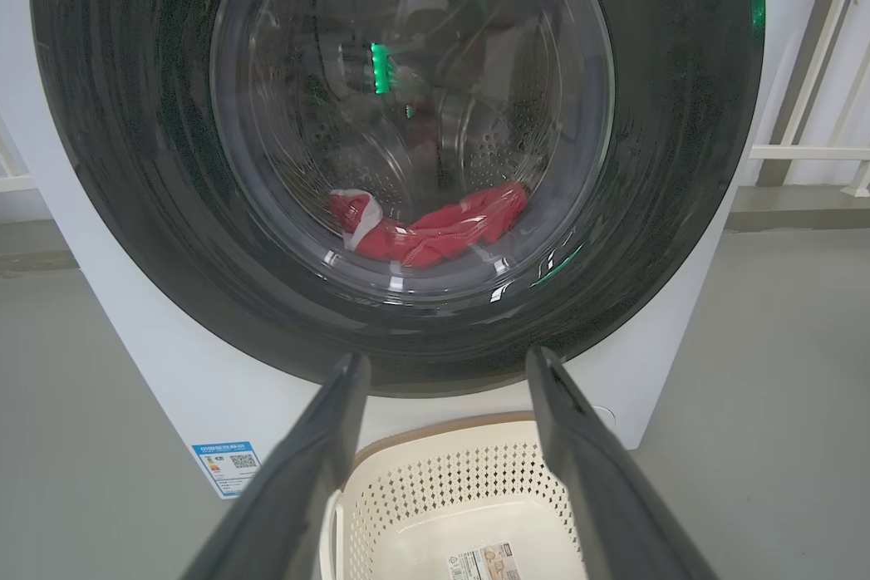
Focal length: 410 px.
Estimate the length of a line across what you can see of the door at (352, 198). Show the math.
Actual size ≈ 45.6 cm
Opposite edges: (90, 198), (720, 198)
Size in the image = 720 - 90 = 630 px
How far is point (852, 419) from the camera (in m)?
0.62
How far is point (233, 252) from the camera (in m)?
0.32
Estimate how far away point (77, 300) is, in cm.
85.9
